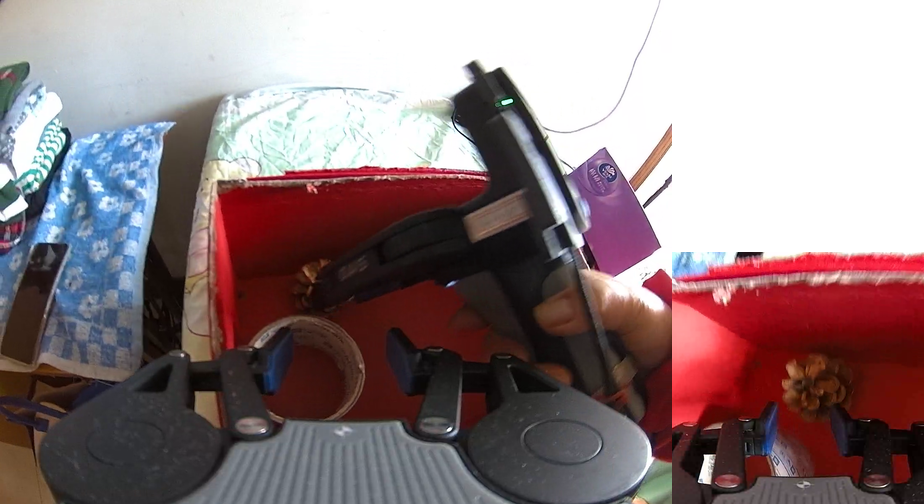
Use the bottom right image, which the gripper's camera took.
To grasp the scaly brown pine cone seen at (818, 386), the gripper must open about 4.9 cm.
